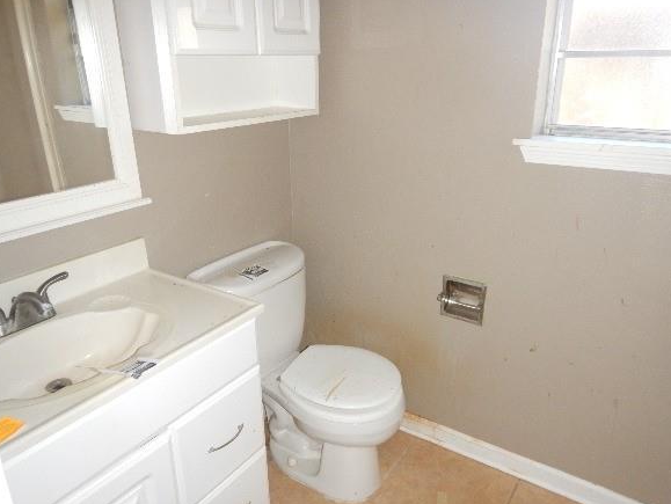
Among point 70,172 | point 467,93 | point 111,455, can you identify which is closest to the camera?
point 111,455

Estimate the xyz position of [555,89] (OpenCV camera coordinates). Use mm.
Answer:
(667, -491, 1510)

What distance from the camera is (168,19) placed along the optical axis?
4.01 feet

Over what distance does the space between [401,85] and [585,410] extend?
1231mm

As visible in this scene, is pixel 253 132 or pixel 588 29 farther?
pixel 253 132

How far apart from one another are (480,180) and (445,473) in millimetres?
1093

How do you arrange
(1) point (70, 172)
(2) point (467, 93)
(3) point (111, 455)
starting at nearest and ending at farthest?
1. (3) point (111, 455)
2. (1) point (70, 172)
3. (2) point (467, 93)

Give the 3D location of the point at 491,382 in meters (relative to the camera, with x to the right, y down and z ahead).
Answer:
(0.56, 0.47, 1.81)

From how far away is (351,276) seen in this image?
2018mm

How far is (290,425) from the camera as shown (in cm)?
186

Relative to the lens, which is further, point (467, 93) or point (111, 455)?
point (467, 93)

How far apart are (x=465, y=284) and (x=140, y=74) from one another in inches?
47.4

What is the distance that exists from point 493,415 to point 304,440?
701mm

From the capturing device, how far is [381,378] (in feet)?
5.51

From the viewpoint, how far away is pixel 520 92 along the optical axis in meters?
1.46

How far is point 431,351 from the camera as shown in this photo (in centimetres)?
192

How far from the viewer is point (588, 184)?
1.44 m

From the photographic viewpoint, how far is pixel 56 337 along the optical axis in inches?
49.5

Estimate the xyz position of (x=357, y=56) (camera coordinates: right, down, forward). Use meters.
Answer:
(0.08, -0.67, 1.72)

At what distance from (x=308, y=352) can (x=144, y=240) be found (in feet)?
2.26

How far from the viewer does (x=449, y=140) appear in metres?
1.63

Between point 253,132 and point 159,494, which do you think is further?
point 253,132

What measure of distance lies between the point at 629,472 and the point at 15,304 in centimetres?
186
